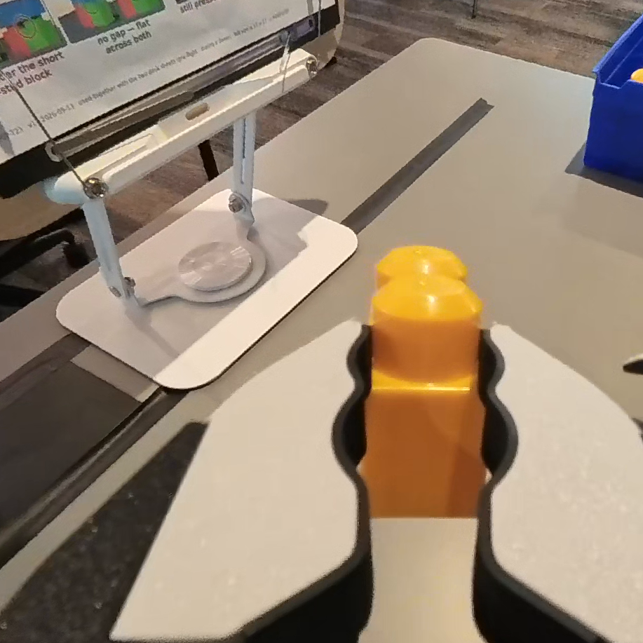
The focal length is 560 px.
Distance between the spot at pixel 587,62 and the spot at pixel 608,284 please
(Unit: metres)
Answer: 2.429
Find the distance between the spot at pixel 142,66 and the camera. (Unit: metres)
Answer: 0.364
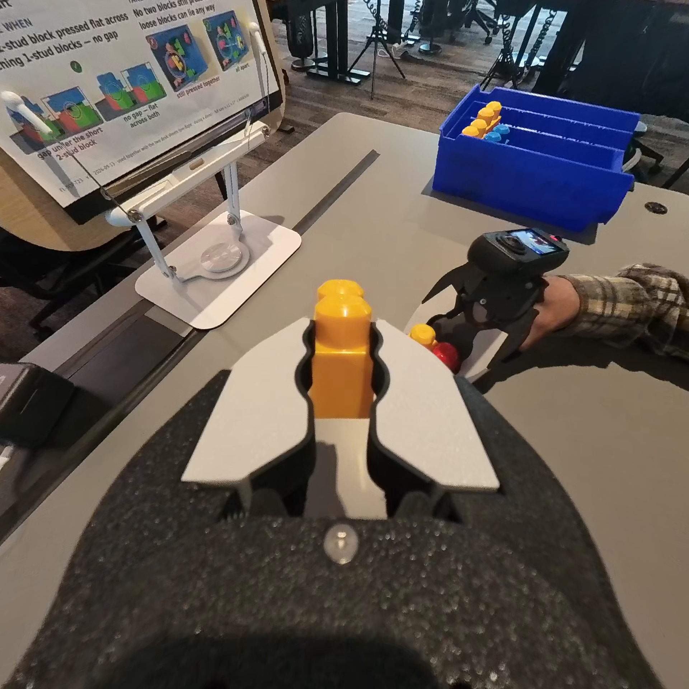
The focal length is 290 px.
Distance between the spot at pixel 612,146 and the spot at pixel 423,430 please
(Unit: metres)
Answer: 0.736
Find the distance between the spot at pixel 678,459 and the camera. (Unit: metres)
Answer: 0.301
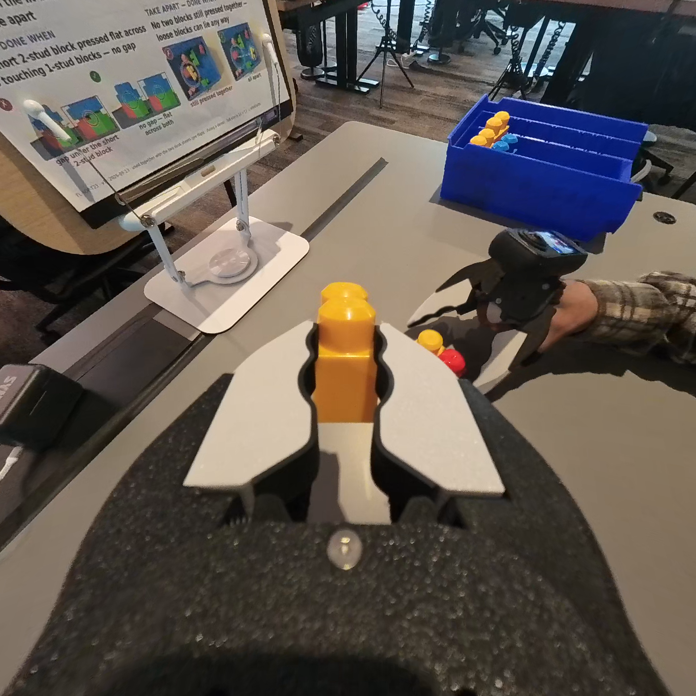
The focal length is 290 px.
Distance between the spot at pixel 427,48 and the spot at pixel 157,596 please
(Unit: metres)
Answer: 4.770
Find the distance between the spot at pixel 157,596 and the camera. (Unit: metres)
Answer: 0.044
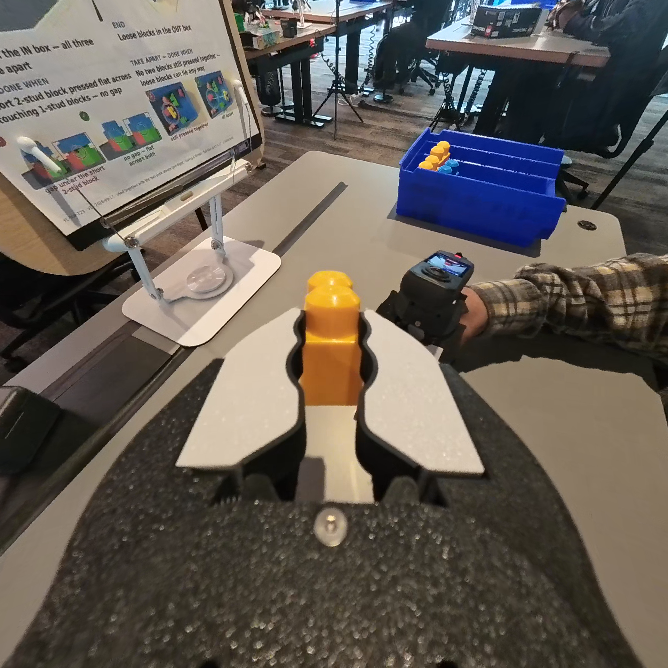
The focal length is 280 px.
Distance between the spot at pixel 291,110 and the spot at pixel 508,260 please
(Unit: metres)
Answer: 3.586
Find the distance between the spot at pixel 508,260 and the camera. (Unit: metres)
Answer: 0.512
